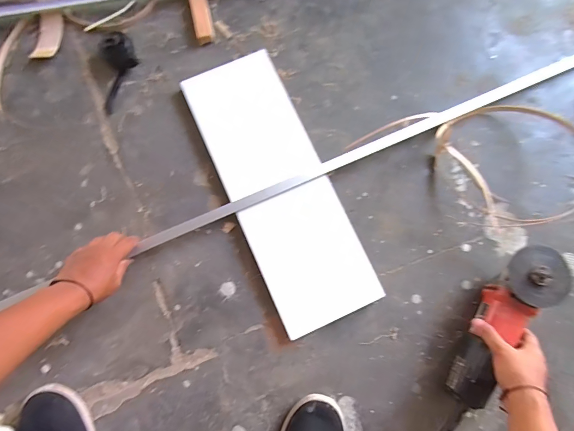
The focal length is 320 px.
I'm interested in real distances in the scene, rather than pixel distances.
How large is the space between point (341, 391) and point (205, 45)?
674 millimetres

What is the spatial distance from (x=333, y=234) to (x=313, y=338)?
0.18 m

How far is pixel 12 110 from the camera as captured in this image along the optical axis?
0.61 meters

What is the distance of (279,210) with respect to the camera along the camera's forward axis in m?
0.56

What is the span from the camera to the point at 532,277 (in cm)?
47.9

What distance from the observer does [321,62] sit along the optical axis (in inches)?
25.03

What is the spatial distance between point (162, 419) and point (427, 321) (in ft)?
1.52

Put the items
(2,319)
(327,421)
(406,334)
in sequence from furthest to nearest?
(406,334) → (327,421) → (2,319)

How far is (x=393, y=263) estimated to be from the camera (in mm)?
568

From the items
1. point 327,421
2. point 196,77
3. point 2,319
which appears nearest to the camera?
point 2,319

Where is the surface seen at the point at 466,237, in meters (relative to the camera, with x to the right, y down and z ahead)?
(0.317, 0.039, 0.572)

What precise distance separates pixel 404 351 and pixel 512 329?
0.535 ft

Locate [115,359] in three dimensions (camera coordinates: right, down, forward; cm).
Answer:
(-28.3, 23.7, 53.3)

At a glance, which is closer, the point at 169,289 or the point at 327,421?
the point at 327,421

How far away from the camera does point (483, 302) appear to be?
525 millimetres

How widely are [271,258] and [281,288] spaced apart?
0.171 feet

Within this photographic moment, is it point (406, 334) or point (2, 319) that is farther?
point (406, 334)

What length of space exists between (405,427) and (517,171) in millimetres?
493

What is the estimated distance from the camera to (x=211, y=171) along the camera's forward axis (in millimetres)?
584

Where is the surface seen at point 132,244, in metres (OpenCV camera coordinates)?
(-0.254, 0.047, 0.530)

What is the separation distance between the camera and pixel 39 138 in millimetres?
605

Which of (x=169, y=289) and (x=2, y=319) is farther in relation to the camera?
(x=169, y=289)

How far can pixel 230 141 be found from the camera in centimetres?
58.9
